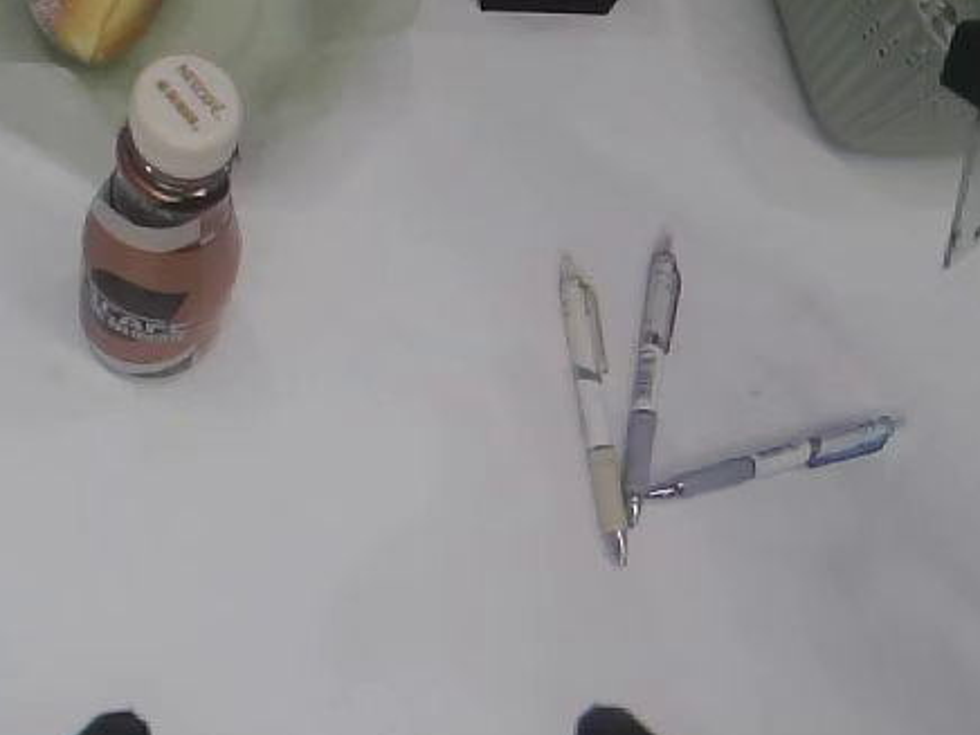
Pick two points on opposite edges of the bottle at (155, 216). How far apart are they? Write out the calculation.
Real size ~ 5.1 cm
Edge pixels: (88, 216), (234, 216)
Size in pixels = 234 - 88 = 146 px
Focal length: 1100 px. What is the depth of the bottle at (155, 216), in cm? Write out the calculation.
Depth = focal length * real size / size in pixels = 1100 * 5.1 / 146 = 38.4 cm
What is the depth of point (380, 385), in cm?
49.3
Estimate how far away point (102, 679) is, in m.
0.436
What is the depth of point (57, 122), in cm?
48.3
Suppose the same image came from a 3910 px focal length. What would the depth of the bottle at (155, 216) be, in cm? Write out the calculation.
Depth = focal length * real size / size in pixels = 3910 * 5.1 / 146 = 136.6 cm
